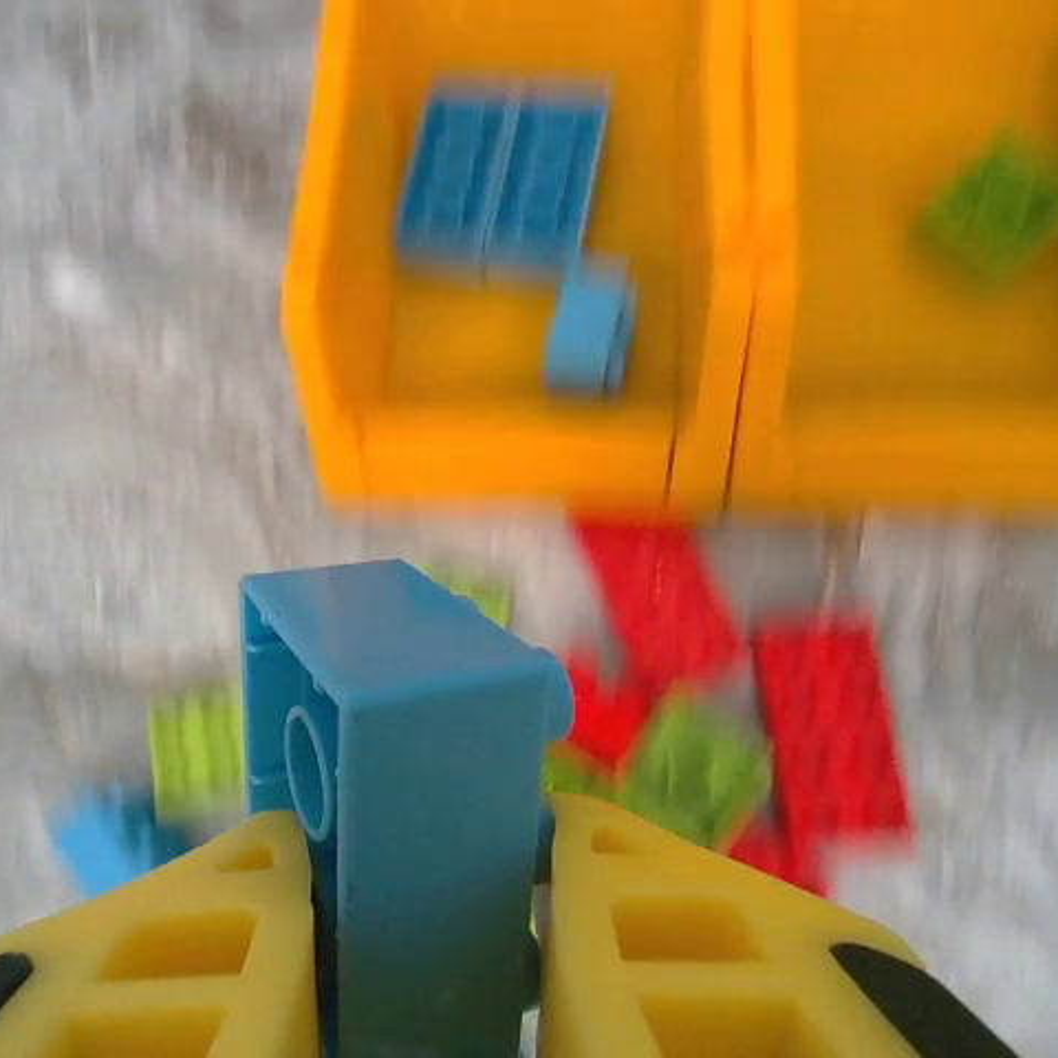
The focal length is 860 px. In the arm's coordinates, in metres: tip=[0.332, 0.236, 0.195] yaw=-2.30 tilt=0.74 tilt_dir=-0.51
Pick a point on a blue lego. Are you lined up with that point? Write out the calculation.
Blue lego: pixel (415, 739)
Going straight down, the gripper lands at: (427, 855)
Gap right in the picture ≈ 0.005 m
Gap up in the picture ≈ 0.011 m
Picture right, in the arm's axes = (cos(yaw), sin(yaw)) = (cos(-2.30), sin(-2.30)) = (-0.666, -0.746)
Picture up, in the arm's axes = (-sin(yaw), cos(yaw)) = (0.746, -0.666)
Move = gap right × picture right + gap up × picture up = 0.005 × (-0.666, -0.746) + 0.011 × (0.746, -0.666) = (0.005, -0.011) m
Goal = tip + move = (0.332, 0.236) + (0.005, -0.011) = (0.337, 0.225) m
Distance to move = √(0.005² + (-0.011)²) = 0.012 m
Lined up (within 0.02 m)? 0.012 < 0.02, so yes
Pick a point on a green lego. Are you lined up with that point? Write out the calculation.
Green lego: pixel (1006, 203)
Going straight down, the gripper lands at: (427, 855)
Gap right in the picture ≈ 0.152 m
Gap up in the picture ≈ 0.169 m
Picture right, in the arm's axes = (cos(yaw), sin(yaw)) = (cos(-2.30), sin(-2.30)) = (-0.666, -0.746)
Picture up, in the arm's axes = (-sin(yaw), cos(yaw)) = (0.746, -0.666)
Move = gap right × picture right + gap up × picture up = 0.152 × (-0.666, -0.746) + 0.169 × (0.746, -0.666) = (0.025, -0.226) m
Goal = tip + move = (0.332, 0.236) + (0.025, -0.226) = (0.357, 0.010) m
Distance to move = √(0.025² + (-0.226)²) = 0.227 m
Lined up (within 0.02 m)? 0.227 ≥ 0.02, so no
